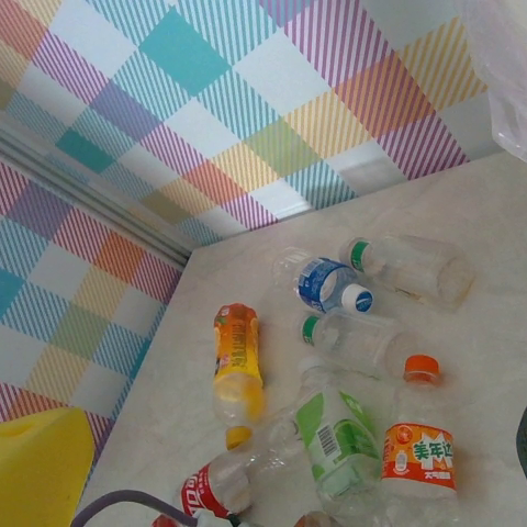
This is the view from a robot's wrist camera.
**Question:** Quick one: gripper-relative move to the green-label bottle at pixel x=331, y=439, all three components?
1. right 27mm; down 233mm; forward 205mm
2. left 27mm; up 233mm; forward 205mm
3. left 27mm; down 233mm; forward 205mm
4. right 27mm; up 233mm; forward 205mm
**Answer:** 1

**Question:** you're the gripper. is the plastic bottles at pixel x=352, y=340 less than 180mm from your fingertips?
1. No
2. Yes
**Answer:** 1

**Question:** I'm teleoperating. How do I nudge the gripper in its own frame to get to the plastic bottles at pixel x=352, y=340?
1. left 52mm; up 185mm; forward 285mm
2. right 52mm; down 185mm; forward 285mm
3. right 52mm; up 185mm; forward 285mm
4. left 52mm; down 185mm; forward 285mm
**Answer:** 2

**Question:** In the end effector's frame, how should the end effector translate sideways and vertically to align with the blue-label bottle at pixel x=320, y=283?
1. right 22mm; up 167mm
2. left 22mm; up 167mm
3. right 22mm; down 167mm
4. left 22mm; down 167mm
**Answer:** 3

